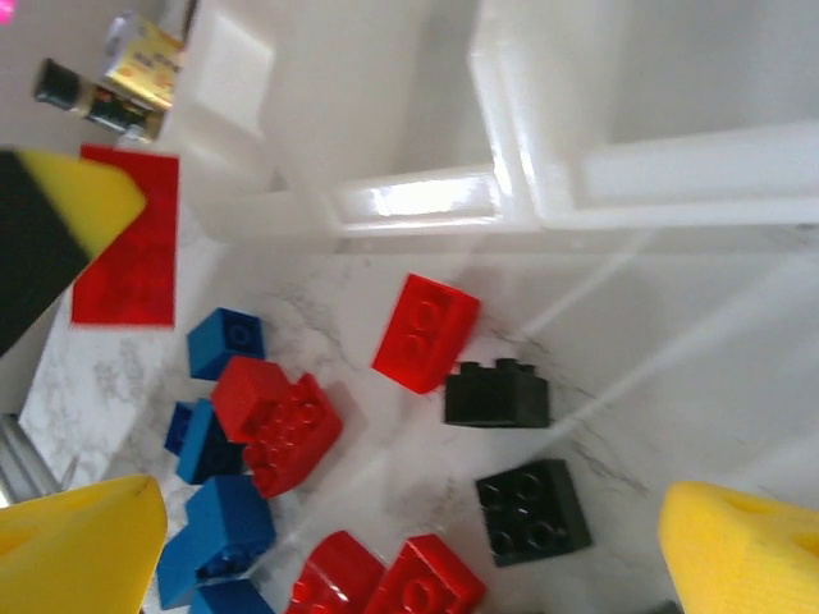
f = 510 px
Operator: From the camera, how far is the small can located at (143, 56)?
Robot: 47.9 cm
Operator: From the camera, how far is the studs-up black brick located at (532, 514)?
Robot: 17.5 cm
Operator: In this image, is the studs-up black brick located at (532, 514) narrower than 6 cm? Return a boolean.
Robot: true
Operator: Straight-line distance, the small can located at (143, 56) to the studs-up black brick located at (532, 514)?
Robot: 52.9 cm
